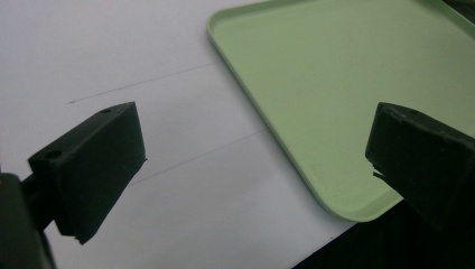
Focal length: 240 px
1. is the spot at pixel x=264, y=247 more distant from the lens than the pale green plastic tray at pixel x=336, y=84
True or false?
False
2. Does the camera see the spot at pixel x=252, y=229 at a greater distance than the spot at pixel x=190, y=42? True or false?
False
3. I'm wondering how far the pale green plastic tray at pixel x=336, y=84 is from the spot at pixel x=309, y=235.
176 mm
